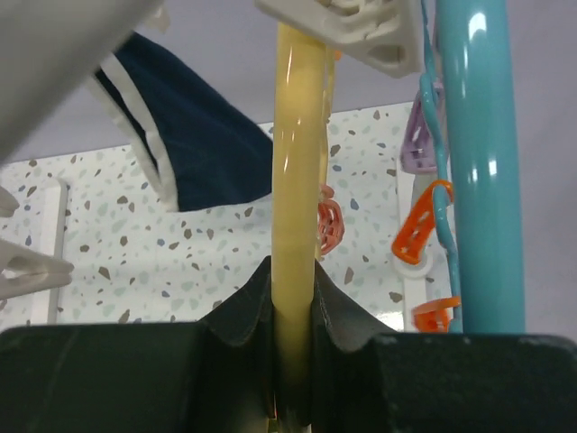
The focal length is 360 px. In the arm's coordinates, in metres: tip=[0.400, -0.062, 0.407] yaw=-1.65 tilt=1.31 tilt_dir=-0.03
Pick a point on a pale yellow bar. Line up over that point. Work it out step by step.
Pale yellow bar: pixel (294, 180)
Where the gripper would land: (340, 349)
Gap right in the image ≈ 0.012 m (as if seen from straight overhead; perspective puts the point's pixel left of the landing spot)
Gap up in the image ≈ 0.002 m
Image right, in the arm's axes = (cos(yaw), sin(yaw)) = (cos(-1.65), sin(-1.65)) = (-0.079, -0.997)
Image up, in the arm's axes = (-sin(yaw), cos(yaw)) = (0.997, -0.079)
Move = gap right · image right + gap up · image up = 0.012 · (-0.079, -0.997) + 0.002 · (0.997, -0.079) = (0.001, -0.012) m
New position = tip + move = (0.400, -0.062) + (0.001, -0.012) = (0.401, -0.074) m
Distance to move = √(0.001² + (-0.012)²) = 0.012 m
Lined up already (within 0.02 m)? 0.012 < 0.02, so yes
